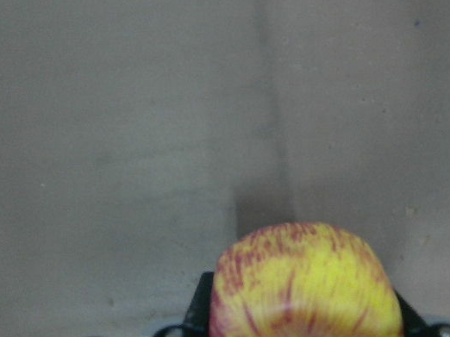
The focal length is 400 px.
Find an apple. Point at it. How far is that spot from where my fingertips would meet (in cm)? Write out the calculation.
Where the fingertips would meet: at (291, 294), depth ≈ 16.0 cm
Apple: at (301, 289), depth ≈ 11.8 cm
Ahead = object depth - fingertip depth = 11.8 - 16.0 = -4.2 cm
Right of the fingertips ≈ 0.0 cm
Down from the fingertips ≈ -1.7 cm
Straight-line distance = √(ahead² + right² + down²) = √((-4.2)² + 0.0² + (-1.7)²) = 4.5 cm
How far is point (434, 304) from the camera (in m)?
0.178
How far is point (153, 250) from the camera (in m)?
0.181
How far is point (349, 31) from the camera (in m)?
0.167
